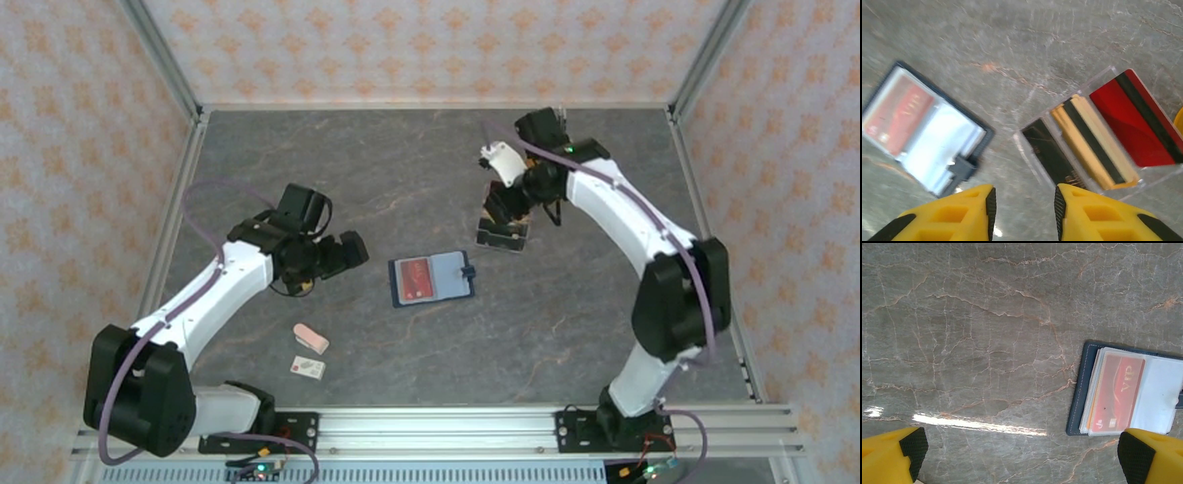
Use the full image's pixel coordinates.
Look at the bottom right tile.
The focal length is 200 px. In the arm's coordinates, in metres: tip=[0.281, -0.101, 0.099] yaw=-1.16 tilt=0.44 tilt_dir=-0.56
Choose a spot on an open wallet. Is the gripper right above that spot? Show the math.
Open wallet: pixel (1081, 393)
Where the gripper would land: (987, 383)
Offset right in the image ≈ 0.097 m
Offset up in the image ≈ -0.022 m
Image right, in the arm's axes = (cos(yaw), sin(yaw)) = (cos(-1.16), sin(-1.16)) = (0.399, -0.917)
Image up, in the arm's axes = (-sin(yaw), cos(yaw)) = (0.917, 0.399)
Move = offset right · image right + offset up · image up = 0.097 · (0.399, -0.917) + (-0.022) · (0.917, 0.399) = (0.019, -0.098) m
Target = tip + move = (0.281, -0.101) + (0.019, -0.098) = (0.300, -0.199) m
Distance to move = √(0.019² + (-0.098)²) = 0.100 m
Lined up (within 0.02 m)? 0.100 ≥ 0.02, so no
